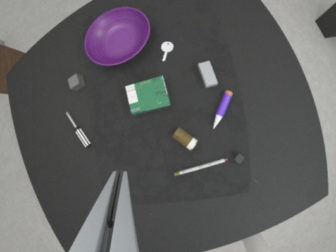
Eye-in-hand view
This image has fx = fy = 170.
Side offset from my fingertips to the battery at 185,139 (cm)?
9.7cm to the right
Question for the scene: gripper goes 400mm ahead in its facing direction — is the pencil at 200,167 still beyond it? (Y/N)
N
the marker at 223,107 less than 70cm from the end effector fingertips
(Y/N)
Y
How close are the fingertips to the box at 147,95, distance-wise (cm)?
26.9cm
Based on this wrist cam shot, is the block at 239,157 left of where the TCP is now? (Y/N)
N
